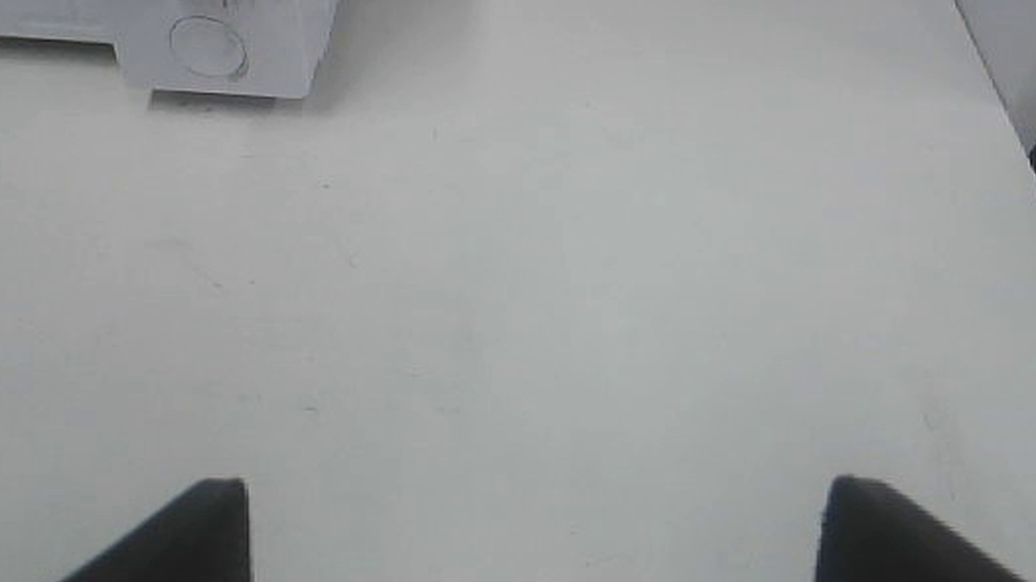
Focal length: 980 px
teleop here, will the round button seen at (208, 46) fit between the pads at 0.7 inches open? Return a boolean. false
